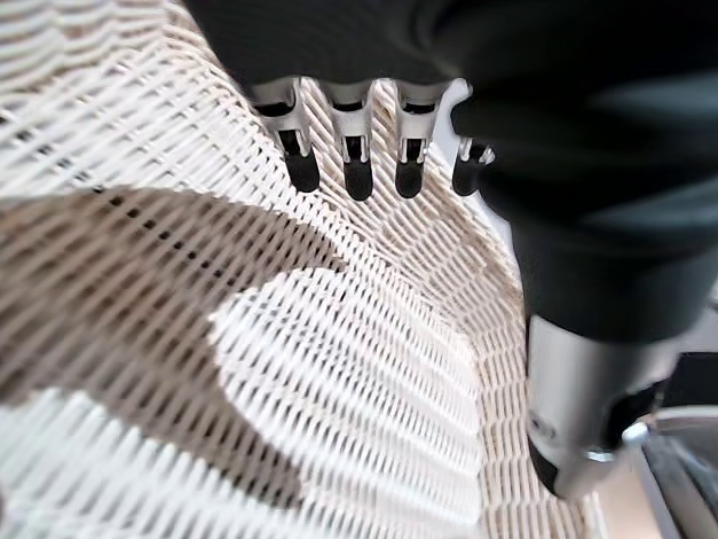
The actual distance between the surface at column 157, row 231 and the surface at column 518, row 54 is close to 0.128 m.
Seen from the camera, the surface at column 451, row 204 lies at a depth of 0.227 m.
Relative to the camera, the surface at column 31, row 296 sits at a depth of 0.101 m.
From the surface at column 31, row 296 to the surface at column 347, row 509 it is 0.133 m.
From the viewpoint of this photo, the surface at column 350, row 107 is 0.111 m away.
Measured from the camera, the surface at column 175, row 327 is 0.125 m away.
